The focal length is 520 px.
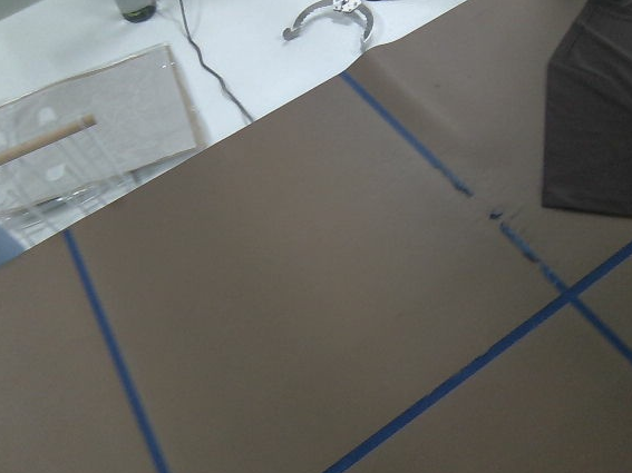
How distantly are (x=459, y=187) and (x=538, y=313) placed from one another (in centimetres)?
16.3

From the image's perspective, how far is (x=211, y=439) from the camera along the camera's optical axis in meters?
0.482

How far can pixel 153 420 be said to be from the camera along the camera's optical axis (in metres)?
0.498

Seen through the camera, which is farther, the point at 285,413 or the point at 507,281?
the point at 507,281

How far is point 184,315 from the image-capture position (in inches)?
21.62

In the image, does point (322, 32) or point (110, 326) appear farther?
point (322, 32)

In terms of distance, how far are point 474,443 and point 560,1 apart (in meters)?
0.608

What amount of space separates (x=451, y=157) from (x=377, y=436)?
32.4cm

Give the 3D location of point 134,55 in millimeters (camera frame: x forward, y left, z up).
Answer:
(927, 326, 326)

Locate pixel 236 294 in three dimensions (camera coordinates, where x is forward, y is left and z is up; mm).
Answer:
(554, 84, -62)

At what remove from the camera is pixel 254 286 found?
556 mm

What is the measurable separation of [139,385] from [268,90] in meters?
0.520

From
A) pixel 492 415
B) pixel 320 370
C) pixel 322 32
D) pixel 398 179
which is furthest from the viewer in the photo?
pixel 322 32

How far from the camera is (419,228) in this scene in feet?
1.852

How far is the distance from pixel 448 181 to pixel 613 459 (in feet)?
1.018

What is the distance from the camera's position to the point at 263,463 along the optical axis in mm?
465

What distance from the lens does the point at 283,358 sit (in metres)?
0.511

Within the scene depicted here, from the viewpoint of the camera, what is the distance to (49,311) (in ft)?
1.880

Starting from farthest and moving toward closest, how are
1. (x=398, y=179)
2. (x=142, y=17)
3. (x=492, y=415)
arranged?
(x=142, y=17)
(x=398, y=179)
(x=492, y=415)

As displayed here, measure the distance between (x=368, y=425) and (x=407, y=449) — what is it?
0.039 m

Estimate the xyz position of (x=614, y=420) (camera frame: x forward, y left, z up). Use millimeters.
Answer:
(446, -257, -158)

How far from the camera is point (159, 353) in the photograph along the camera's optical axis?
0.532 metres

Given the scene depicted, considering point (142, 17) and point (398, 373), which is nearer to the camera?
point (398, 373)
